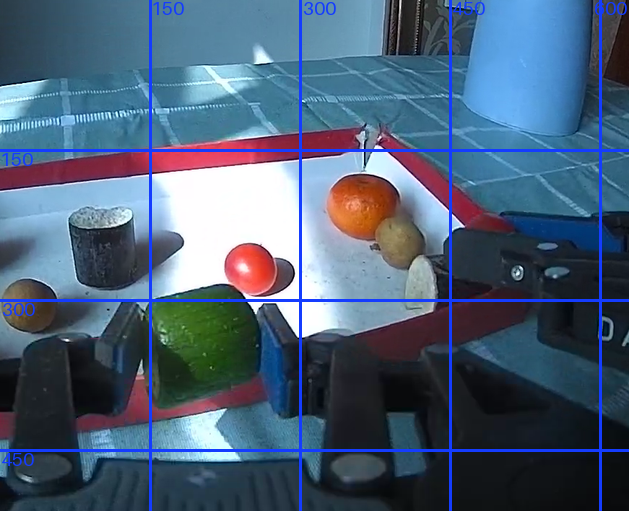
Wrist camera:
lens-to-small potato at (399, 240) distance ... 30 cm.
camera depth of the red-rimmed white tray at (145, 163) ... 33 cm.
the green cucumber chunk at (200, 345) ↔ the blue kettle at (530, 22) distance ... 51 cm.
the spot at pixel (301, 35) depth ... 109 cm.
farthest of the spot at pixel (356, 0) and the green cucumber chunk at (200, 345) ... The spot at pixel (356, 0).
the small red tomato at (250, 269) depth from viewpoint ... 27 cm.
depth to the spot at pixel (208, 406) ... 21 cm.
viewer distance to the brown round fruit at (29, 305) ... 22 cm.
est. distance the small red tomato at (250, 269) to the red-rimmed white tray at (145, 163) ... 12 cm.
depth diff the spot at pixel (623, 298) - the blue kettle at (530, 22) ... -38 cm.
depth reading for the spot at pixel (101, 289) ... 26 cm.
